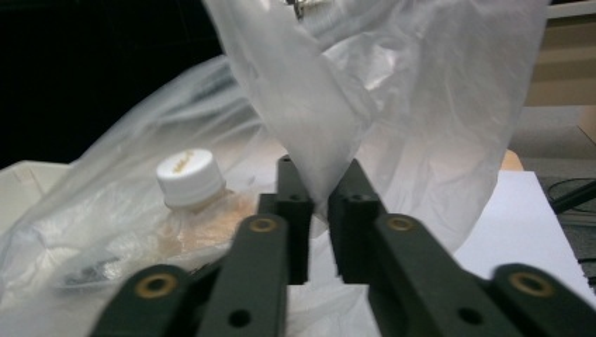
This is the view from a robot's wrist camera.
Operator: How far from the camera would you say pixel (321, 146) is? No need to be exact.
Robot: 9 centimetres
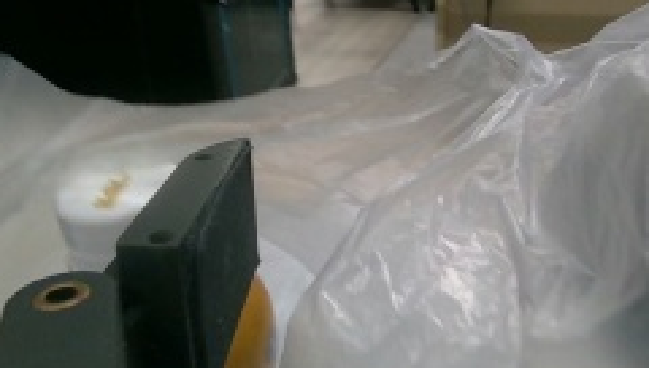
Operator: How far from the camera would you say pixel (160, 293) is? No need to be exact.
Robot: 8 centimetres
